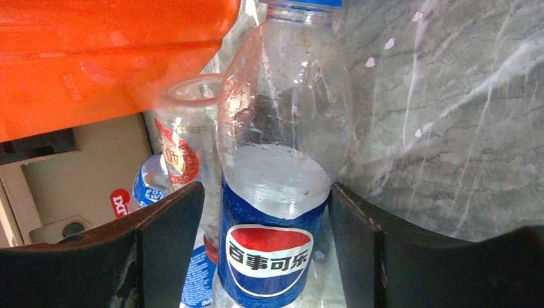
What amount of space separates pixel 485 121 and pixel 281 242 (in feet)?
0.299

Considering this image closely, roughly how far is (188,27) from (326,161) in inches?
4.86

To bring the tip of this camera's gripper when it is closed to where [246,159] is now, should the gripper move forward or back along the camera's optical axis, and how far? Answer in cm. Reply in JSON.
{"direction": "back", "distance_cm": 3.5}

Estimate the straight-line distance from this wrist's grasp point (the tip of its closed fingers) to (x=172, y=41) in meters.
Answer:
0.112

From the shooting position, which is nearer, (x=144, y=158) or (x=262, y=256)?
(x=262, y=256)

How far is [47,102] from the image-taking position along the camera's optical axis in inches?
7.93

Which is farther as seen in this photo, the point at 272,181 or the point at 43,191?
the point at 43,191

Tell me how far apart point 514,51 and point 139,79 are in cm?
22.6

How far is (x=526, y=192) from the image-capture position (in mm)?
88

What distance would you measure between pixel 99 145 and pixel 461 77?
42.2 centimetres

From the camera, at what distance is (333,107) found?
0.113 meters

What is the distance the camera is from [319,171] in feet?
0.384

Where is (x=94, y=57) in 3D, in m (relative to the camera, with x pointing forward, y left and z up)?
(0.161, 0.107, 0.056)

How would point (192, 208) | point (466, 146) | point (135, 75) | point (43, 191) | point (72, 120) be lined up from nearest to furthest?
point (466, 146) < point (192, 208) < point (135, 75) < point (72, 120) < point (43, 191)

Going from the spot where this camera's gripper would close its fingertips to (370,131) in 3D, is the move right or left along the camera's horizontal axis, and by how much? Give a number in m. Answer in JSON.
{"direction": "right", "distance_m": 0.048}

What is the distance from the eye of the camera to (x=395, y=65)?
0.110 meters

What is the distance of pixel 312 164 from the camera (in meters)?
0.114

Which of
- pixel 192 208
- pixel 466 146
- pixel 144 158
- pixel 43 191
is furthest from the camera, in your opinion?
pixel 144 158

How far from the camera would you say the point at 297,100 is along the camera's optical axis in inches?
4.19

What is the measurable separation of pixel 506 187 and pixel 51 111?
293 millimetres

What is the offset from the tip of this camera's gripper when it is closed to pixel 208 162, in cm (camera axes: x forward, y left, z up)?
(0.2, 3.1, 1.3)

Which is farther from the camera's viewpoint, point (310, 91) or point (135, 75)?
point (135, 75)

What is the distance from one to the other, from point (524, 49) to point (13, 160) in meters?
0.442

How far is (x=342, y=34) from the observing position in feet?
0.410

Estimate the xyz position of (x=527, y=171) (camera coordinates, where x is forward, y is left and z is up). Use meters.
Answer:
(0.086, -0.079, -0.006)

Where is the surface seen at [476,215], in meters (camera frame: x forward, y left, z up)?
(0.101, -0.073, -0.023)

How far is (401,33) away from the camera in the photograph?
0.105m
